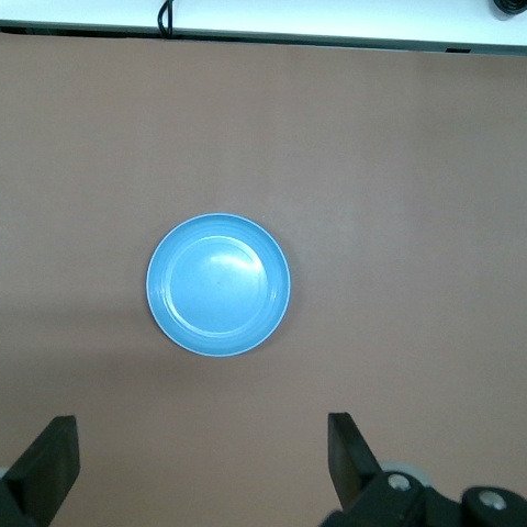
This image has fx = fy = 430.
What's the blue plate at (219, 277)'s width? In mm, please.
~197 millimetres.
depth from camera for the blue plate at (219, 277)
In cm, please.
~60.3 centimetres.
